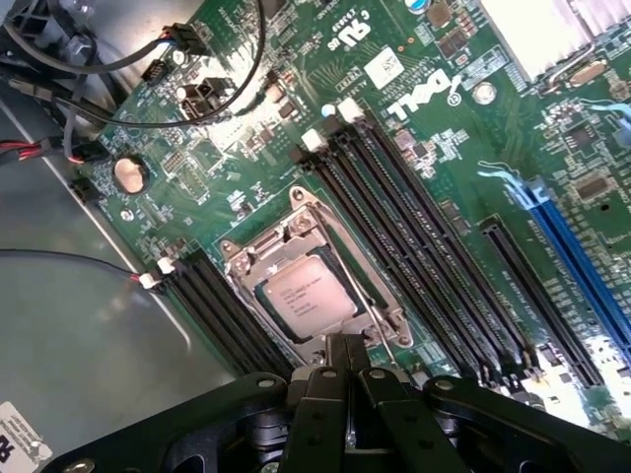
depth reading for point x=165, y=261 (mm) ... 218
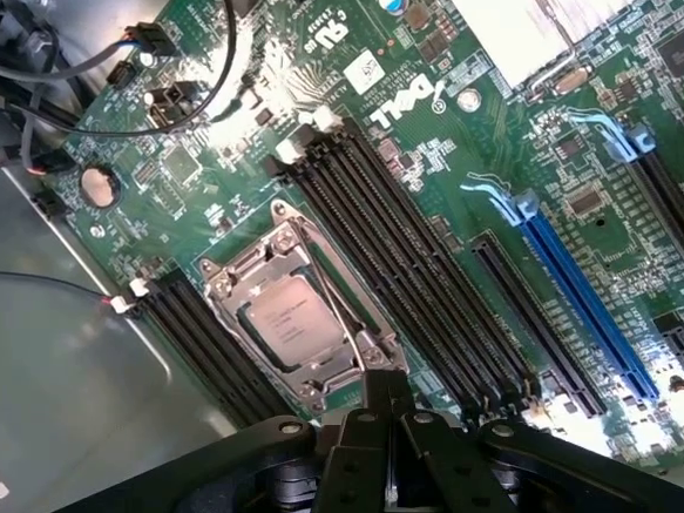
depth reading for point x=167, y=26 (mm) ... 199
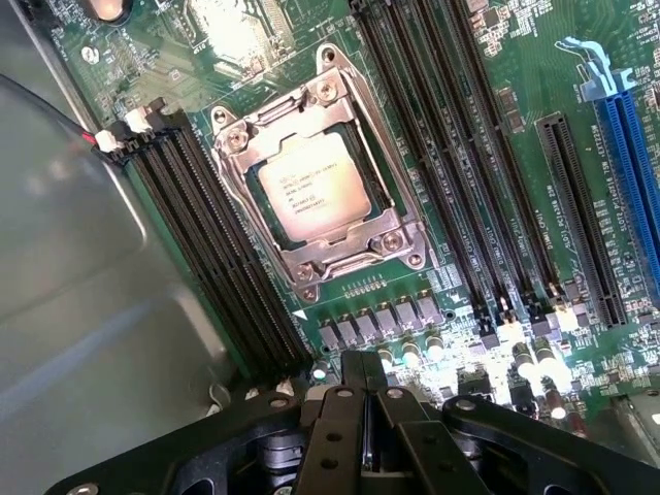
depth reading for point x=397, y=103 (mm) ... 162
